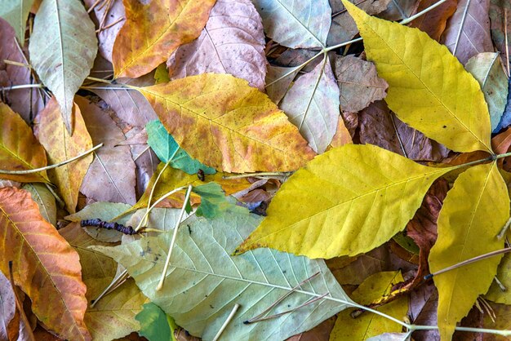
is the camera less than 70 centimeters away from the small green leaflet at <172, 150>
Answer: yes
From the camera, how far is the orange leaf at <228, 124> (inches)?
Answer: It's 11.6 inches away.
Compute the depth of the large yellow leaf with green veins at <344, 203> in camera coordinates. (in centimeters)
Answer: Approximately 27.4 centimeters.
